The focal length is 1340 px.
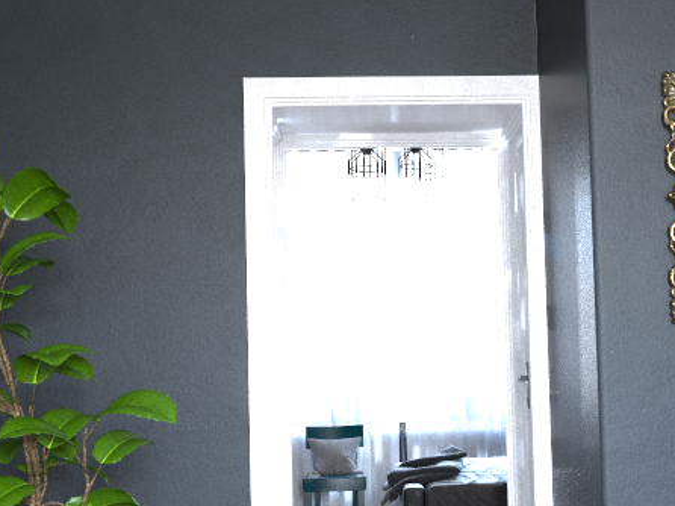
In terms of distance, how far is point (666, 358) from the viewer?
399 centimetres

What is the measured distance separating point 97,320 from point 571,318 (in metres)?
1.82

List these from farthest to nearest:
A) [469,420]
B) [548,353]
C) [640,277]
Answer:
[469,420]
[548,353]
[640,277]

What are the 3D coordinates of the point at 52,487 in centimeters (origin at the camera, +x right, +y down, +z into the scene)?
(-105, 87, 512)

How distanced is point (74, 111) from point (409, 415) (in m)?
4.94

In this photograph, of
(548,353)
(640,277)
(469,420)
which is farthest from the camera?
(469,420)

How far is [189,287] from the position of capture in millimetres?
5180

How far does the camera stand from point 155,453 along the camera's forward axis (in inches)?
202

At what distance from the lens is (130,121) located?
524cm

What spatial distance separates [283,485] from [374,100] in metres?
1.84

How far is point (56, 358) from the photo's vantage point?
390 cm

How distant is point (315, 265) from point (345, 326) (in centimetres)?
49

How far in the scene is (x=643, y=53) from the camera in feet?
13.4

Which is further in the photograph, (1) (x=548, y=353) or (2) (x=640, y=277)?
(1) (x=548, y=353)

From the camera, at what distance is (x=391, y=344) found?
9.68 meters

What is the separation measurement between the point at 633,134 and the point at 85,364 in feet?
6.06

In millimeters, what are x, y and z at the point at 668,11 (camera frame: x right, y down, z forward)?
(1022, -749, 4089)

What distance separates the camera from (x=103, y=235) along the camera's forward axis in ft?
17.1

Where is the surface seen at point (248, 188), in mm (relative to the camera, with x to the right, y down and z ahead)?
(-330, -243, 5175)

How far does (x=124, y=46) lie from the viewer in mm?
5273

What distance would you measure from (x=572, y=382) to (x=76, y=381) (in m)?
1.88

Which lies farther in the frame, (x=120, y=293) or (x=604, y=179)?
(x=120, y=293)

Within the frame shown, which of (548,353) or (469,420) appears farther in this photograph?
(469,420)
